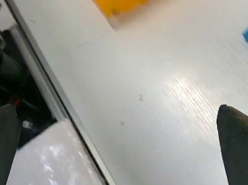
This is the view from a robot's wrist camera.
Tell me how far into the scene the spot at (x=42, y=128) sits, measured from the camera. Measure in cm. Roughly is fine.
47

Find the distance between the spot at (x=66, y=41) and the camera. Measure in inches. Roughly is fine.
21

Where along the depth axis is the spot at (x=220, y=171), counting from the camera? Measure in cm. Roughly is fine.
38

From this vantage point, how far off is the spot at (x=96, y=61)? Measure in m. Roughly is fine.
0.49

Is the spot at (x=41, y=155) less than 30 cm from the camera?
No

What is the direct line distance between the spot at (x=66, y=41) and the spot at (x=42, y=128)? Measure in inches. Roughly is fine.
5

